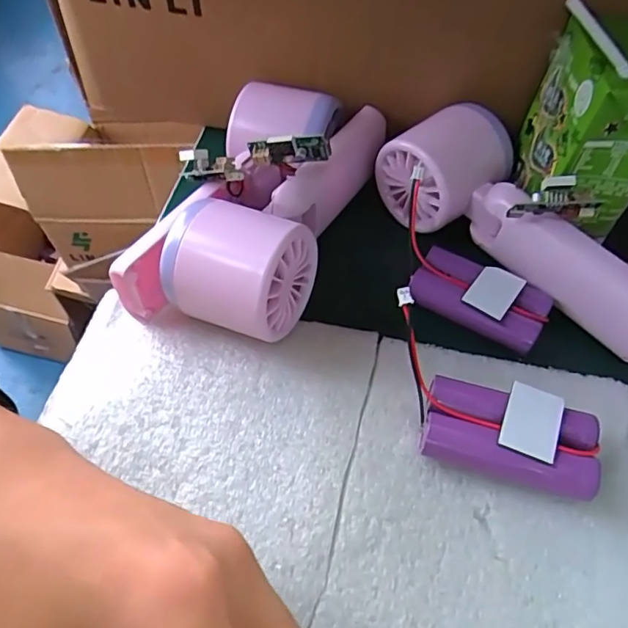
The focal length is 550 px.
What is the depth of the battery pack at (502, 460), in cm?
22.8
